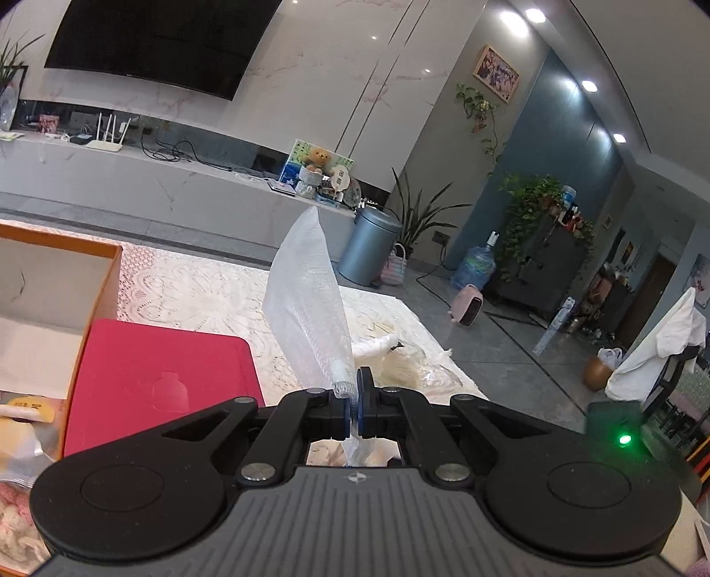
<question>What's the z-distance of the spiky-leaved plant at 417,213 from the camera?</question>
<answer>Depth: 214 centimetres.</answer>
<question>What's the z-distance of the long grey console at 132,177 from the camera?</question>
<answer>Depth: 127 centimetres.</answer>
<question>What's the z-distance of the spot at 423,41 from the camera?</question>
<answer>Depth: 159 centimetres.</answer>
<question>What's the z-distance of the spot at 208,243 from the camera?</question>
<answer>Depth: 150 centimetres.</answer>
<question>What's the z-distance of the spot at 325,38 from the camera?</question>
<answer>Depth: 143 centimetres.</answer>
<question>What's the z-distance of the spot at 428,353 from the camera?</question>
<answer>Depth: 60 centimetres.</answer>
